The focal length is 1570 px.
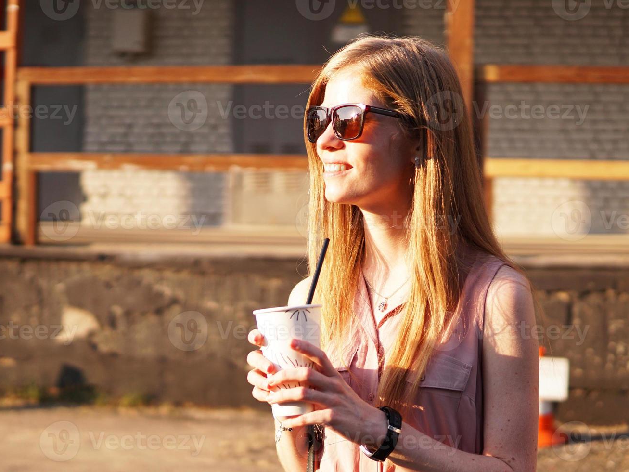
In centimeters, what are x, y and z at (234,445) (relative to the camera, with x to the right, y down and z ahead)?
(-47, 121, 906)

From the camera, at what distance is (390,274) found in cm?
388

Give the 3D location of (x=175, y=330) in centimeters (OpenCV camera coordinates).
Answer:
(-90, 61, 1011)

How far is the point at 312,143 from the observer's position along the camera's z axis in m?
4.11

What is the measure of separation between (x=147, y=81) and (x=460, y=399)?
23.9 feet

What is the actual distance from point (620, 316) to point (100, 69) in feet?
12.5

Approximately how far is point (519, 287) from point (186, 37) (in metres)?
17.0

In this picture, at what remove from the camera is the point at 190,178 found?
66.4 ft

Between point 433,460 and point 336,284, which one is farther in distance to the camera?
point 336,284

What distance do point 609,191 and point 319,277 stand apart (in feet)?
51.7

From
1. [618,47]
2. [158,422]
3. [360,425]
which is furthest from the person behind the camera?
[618,47]

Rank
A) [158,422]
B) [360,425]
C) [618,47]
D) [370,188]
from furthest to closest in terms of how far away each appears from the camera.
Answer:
[618,47] → [158,422] → [370,188] → [360,425]

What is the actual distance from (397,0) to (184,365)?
10.3 metres

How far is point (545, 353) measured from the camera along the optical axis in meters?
9.23

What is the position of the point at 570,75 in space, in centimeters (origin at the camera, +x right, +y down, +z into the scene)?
(159, -99, 974)

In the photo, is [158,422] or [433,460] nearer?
[433,460]

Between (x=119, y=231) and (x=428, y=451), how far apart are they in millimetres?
12501

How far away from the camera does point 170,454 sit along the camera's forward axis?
8.80 m

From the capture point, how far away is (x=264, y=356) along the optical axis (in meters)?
3.31

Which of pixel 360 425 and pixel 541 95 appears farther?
pixel 541 95

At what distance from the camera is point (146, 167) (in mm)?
10325

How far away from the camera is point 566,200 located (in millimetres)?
19434

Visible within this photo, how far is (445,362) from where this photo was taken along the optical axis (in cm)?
340
